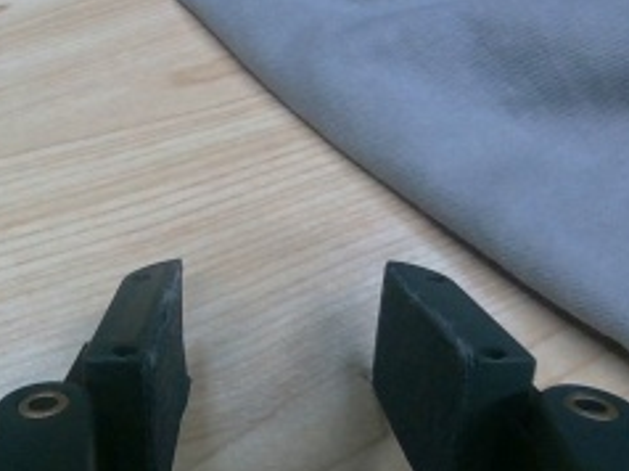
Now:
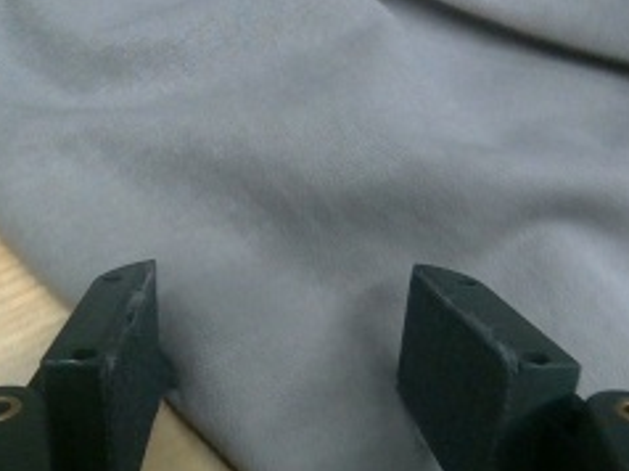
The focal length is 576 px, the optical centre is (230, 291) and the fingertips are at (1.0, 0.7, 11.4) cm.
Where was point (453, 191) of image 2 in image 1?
out of view
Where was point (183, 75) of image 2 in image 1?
out of view
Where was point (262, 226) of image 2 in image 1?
[535, 110]
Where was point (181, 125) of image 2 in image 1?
[473, 16]
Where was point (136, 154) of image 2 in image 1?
[428, 40]
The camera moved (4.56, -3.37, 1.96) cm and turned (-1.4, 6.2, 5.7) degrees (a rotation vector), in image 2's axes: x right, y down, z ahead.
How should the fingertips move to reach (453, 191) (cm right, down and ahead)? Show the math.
Same point in image 1: out of view, so can't triangulate
Depth by eye ≈ 11.1 cm
Right of the camera = (x − centre x) × depth / focal length = (453 − 230) × 11.1 / 576 = 4.3 cm
Down from the camera = (y − centre y) × depth / focal length = (191 − 291) × 11.1 / 576 = -1.9 cm
From the fingertips = (right, down, depth) − fingertips = (4.3, -1.9, 11.1) − (1.0, 0.7, 11.4) = (3.3, -2.6, -0.3) cm
Between the fingers? no
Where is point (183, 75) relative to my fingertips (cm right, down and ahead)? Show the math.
Same point in image 1: out of view, so can't triangulate
Depth by eye ≈ 13.5 cm
Right of the camera = (x − centre x) × depth / focal length = (183 − 230) × 13.5 / 576 = -1.1 cm
Down from the camera = (y − centre y) × depth / focal length = (75 − 291) × 13.5 / 576 = -5.1 cm
From the fingertips = (right, down, depth) − fingertips = (-1.1, -5.1, 13.5) − (1.0, 0.7, 11.4) = (-2.1, -5.8, 2.1) cm
Between the fingers? no
